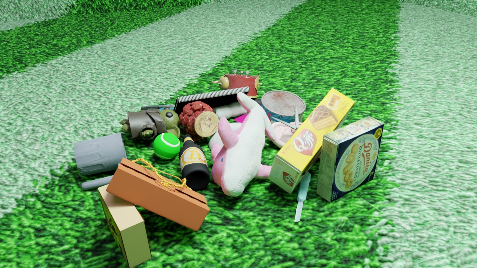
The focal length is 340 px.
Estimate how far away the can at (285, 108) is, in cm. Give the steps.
Endpoints: (261, 105), (306, 106)
Physical size ≈ 13.0 cm
Size in pixels = √((306 - 261)² + (106 - 105)²) = 45 px
Distance = focal length · physical size / size in pixels = 340 · 13.0 / 45 = 98.2 cm
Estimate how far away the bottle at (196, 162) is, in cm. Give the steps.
Endpoints: (184, 135), (200, 190)
Physical size ≈ 13.2 cm
Size in pixels = √((200 - 184)² + (190 - 135)²) = 57 px
Distance = focal length · physical size / size in pixels = 340 · 13.2 / 57 = 78.7 cm
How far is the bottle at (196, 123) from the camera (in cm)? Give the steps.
Endpoints: (188, 103), (209, 136)
Physical size ≈ 10.6 cm
Size in pixels = √((209 - 188)² + (136 - 103)²) = 39 px
Distance = focal length · physical size / size in pixels = 340 · 10.6 / 39 = 92.4 cm
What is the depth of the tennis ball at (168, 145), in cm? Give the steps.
Endpoints: (152, 145), (180, 145)
Physical size ≈ 6.7 cm
Size in pixels = 180 - 152 = 28 px
Distance = focal length · physical size / size in pixels = 340 · 6.7 / 28 = 81.4 cm
